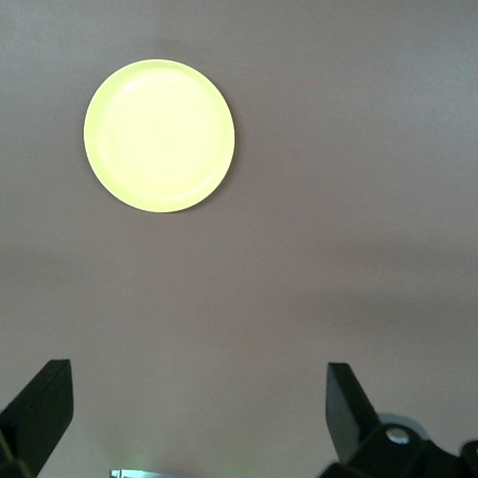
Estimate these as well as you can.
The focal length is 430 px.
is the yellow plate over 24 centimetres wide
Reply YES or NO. NO.
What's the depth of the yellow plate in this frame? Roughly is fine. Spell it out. Fifty-four centimetres.
